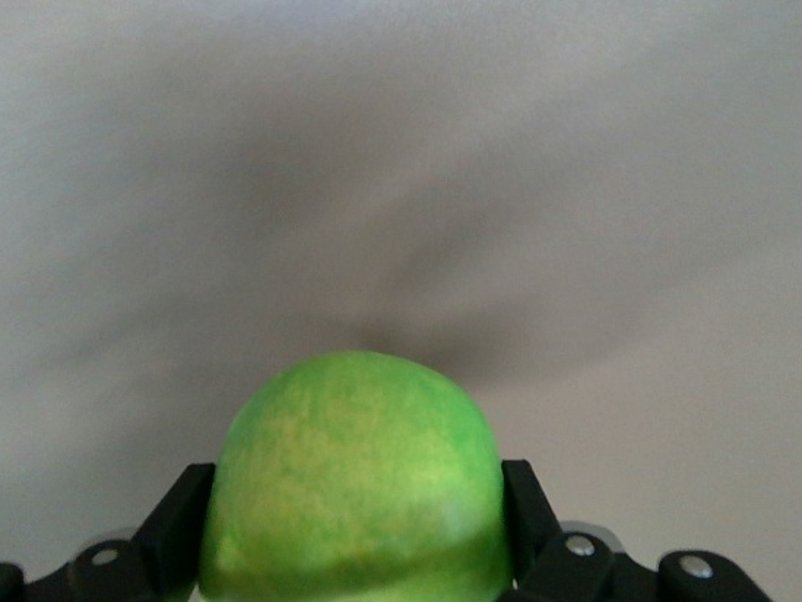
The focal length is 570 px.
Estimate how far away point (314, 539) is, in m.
0.118
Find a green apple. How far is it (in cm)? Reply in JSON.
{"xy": [355, 507], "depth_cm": 12.0}
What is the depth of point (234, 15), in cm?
16.1
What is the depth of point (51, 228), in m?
0.186
